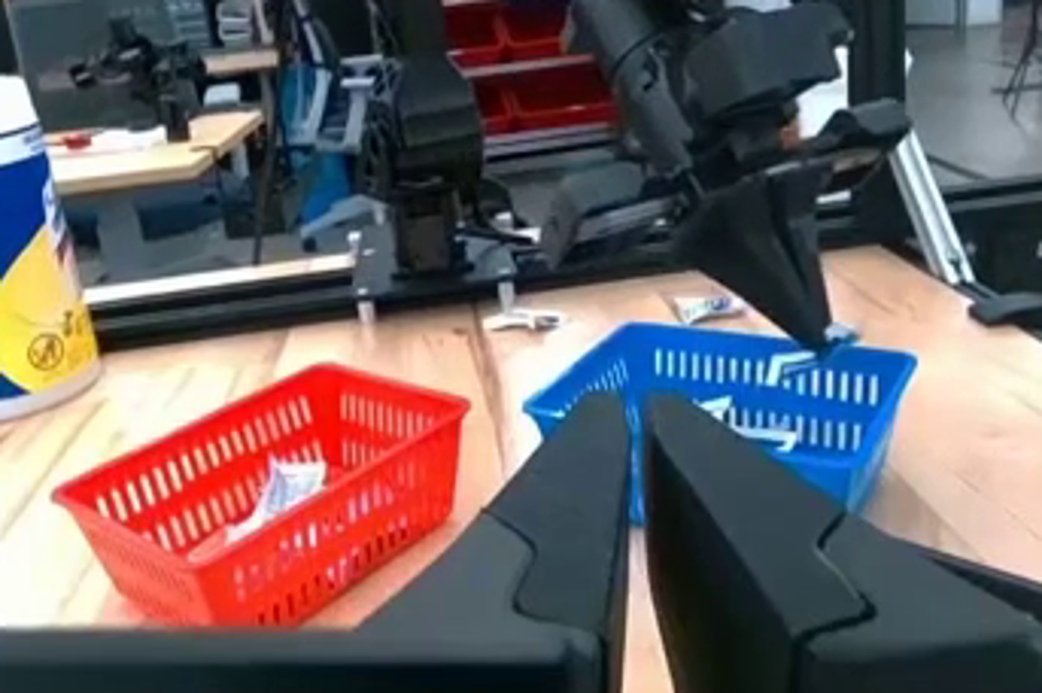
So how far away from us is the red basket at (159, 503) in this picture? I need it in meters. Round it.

roughly 0.44 m

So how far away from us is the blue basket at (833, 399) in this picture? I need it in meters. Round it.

roughly 0.47 m

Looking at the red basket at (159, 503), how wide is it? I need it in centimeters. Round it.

roughly 15 cm

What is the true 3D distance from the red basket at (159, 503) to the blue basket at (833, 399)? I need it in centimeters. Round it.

roughly 32 cm

